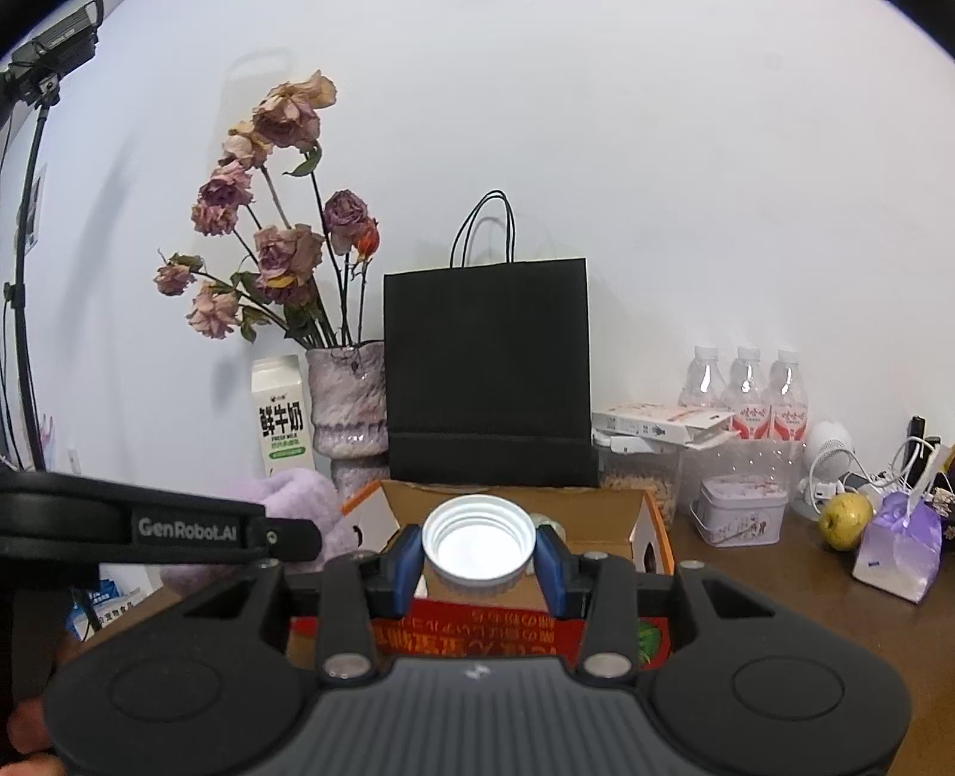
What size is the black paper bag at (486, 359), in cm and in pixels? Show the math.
Actual size: about 25.7 cm
Endpoints: (482, 266), (493, 483)
Size in pixels = sqrt((493 - 482)^2 + (483 - 266)^2) = 217 px
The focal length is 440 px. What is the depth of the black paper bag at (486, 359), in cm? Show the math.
Depth = focal length * actual size / size in pixels = 440 * 25.7 / 217 = 52.1 cm
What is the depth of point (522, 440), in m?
0.512
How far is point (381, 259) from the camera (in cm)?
62.0
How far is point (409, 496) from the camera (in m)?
0.540
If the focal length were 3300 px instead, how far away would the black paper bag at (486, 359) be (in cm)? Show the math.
Depth = focal length * actual size / size in pixels = 3300 * 25.7 / 217 = 390.8 cm
